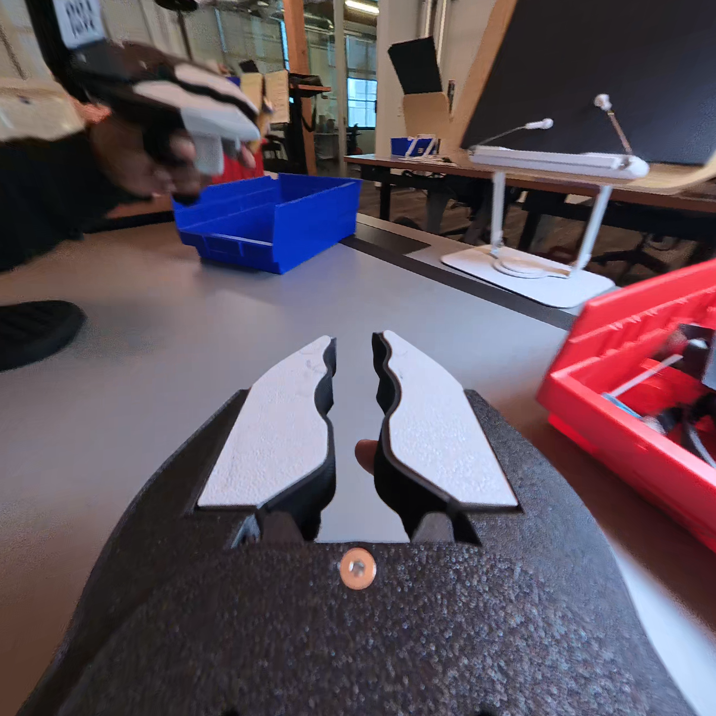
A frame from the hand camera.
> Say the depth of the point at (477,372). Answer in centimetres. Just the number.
29.5
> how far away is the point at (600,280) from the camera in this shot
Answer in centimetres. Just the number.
46.2
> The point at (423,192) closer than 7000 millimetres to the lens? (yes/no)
yes
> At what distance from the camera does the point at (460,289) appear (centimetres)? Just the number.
44.4
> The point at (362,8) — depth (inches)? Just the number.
178.5
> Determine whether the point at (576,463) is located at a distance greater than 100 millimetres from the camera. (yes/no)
yes
